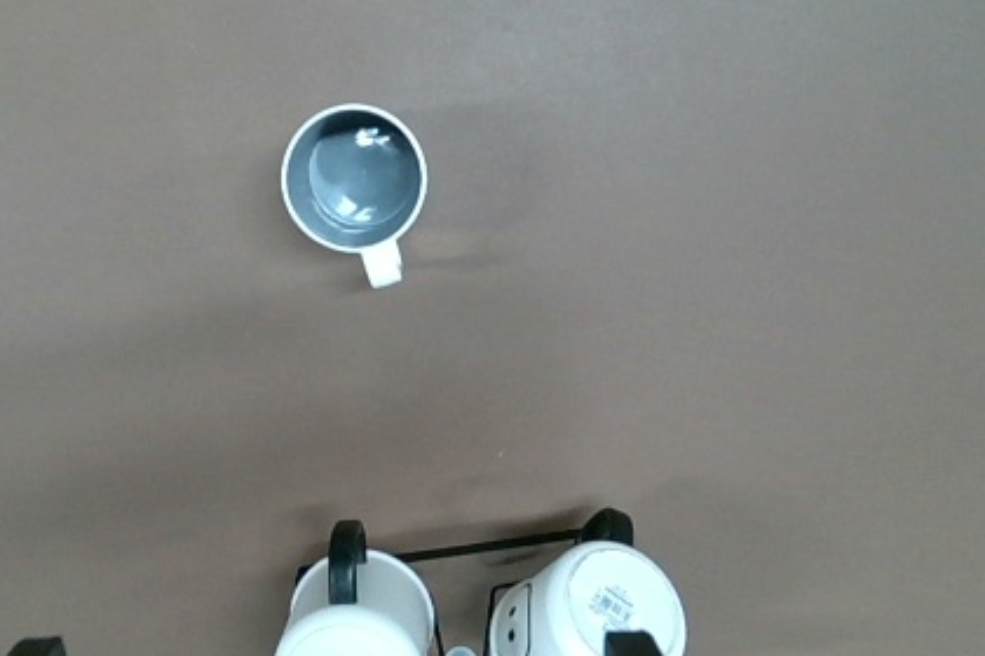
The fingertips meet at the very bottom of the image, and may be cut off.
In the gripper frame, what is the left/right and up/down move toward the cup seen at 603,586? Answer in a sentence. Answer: Move the gripper 0.126 meters to the right and 0.123 meters down.
